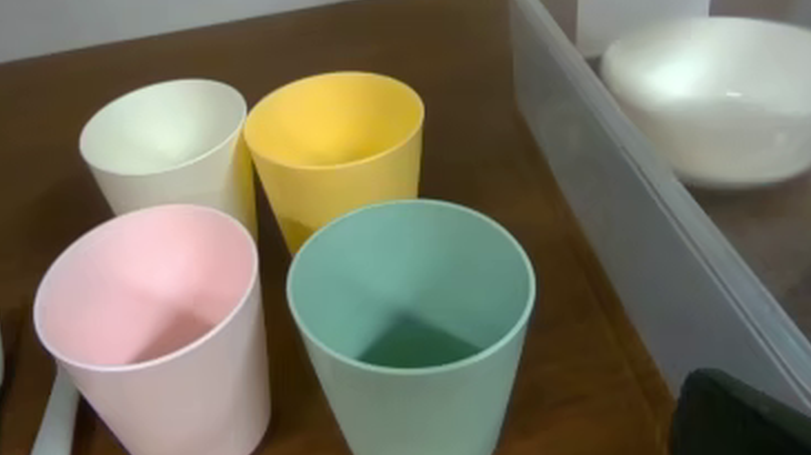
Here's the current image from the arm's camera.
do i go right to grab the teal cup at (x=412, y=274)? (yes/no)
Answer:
Yes
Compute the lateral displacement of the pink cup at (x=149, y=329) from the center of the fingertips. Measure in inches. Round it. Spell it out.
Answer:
Three inches left
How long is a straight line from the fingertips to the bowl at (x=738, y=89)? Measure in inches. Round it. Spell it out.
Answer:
Fifteen inches
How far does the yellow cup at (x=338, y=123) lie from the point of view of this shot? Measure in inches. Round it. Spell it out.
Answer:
Fourteen inches
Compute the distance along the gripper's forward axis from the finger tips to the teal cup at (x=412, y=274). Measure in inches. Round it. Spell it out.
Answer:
Six inches
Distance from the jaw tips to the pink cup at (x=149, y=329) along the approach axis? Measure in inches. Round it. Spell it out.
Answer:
Six inches
